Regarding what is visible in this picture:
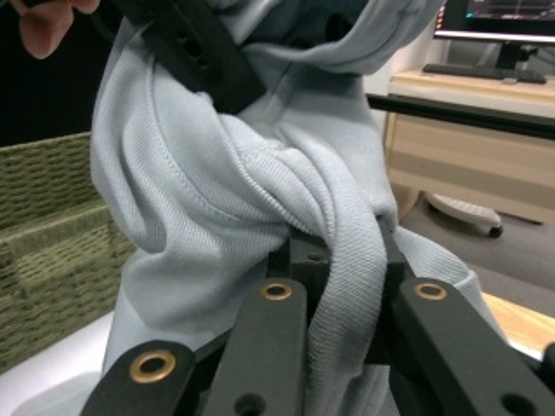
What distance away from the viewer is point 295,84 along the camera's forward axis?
139 millimetres

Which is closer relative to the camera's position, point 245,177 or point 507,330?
point 245,177

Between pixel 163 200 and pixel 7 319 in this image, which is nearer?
pixel 163 200

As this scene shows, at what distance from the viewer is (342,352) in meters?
0.078

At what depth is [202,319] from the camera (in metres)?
0.106

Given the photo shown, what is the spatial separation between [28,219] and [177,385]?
0.626 metres

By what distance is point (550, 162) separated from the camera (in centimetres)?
115.0

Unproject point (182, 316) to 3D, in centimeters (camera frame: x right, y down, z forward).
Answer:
(-2.6, 3.0, 10.6)

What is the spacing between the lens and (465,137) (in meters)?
1.284

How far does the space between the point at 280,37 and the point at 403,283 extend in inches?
4.12

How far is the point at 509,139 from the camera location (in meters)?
1.202

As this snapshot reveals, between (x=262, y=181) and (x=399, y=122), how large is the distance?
1440 millimetres

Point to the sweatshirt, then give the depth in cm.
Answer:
[278, 198], 9.2 cm

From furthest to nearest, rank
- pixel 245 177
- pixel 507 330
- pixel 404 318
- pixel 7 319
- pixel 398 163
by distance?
1. pixel 398 163
2. pixel 507 330
3. pixel 7 319
4. pixel 245 177
5. pixel 404 318

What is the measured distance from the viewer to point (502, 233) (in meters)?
1.725

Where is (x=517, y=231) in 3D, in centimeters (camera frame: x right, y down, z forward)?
(116.2, 11.3, 174.9)

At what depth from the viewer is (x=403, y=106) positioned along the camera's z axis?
1.070m

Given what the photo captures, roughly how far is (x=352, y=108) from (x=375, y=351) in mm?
86
